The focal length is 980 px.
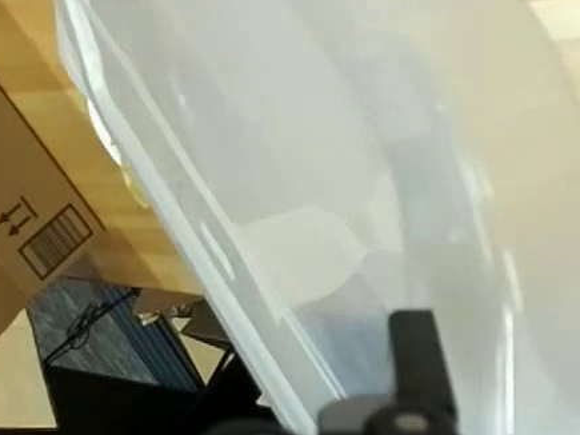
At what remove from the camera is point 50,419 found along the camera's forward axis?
913 millimetres

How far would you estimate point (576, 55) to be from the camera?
1.885 feet

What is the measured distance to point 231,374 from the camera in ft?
4.52

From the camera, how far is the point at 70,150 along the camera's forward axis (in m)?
0.94

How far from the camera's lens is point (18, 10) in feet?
2.83

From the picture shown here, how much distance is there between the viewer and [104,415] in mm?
1444

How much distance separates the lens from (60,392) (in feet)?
5.12
